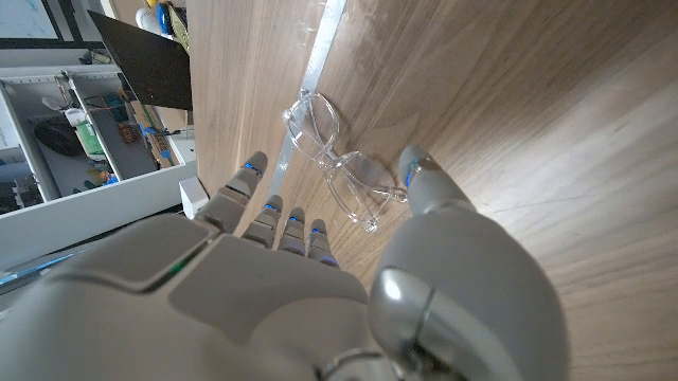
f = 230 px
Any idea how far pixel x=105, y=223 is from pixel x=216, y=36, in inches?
about 71.5 inches
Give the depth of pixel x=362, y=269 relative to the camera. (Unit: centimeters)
about 27.2 centimeters
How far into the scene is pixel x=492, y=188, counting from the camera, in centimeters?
about 14.8 centimeters
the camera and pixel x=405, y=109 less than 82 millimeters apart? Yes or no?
no
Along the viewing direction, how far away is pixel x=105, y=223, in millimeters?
about 1514 millimeters
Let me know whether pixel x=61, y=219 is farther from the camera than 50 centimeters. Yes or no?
yes
